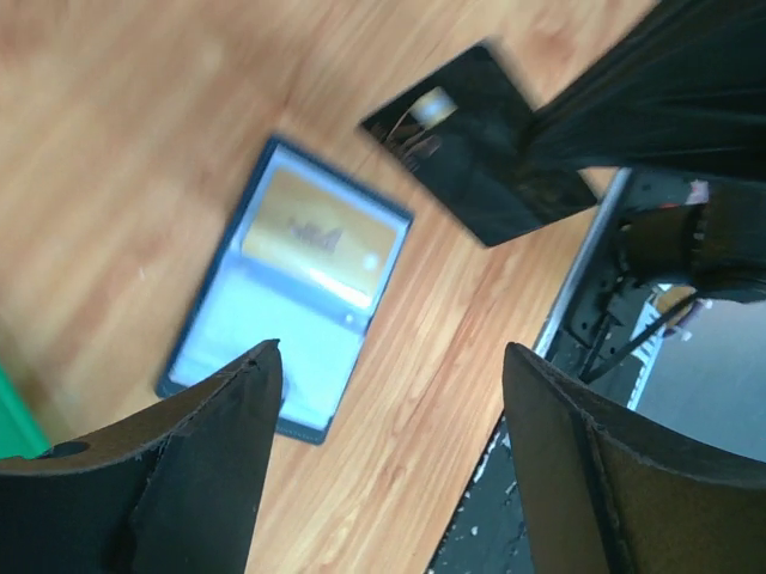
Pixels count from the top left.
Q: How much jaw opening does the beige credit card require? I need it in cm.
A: 5.3 cm
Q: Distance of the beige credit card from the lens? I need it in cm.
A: 30.5 cm
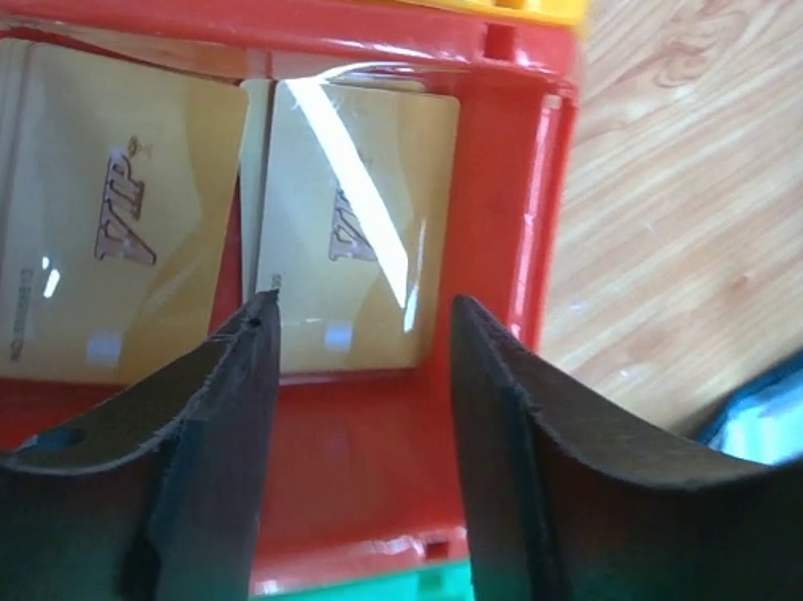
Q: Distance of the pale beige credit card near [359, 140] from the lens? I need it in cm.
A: 19.8 cm
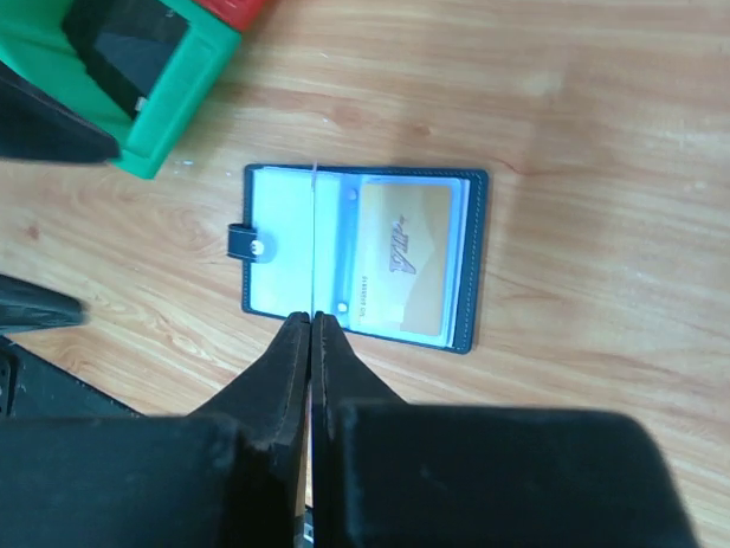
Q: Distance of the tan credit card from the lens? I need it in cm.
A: 29.4 cm
